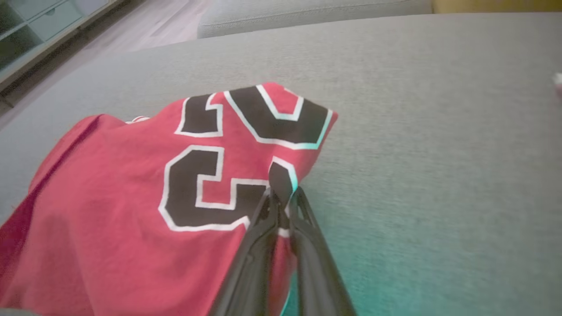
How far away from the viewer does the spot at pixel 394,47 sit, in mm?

225

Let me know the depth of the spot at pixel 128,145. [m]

0.123

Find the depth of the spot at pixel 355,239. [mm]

129

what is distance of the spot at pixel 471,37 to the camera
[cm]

21.8

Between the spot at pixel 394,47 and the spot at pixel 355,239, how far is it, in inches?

8.4

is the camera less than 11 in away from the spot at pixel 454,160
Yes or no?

Yes

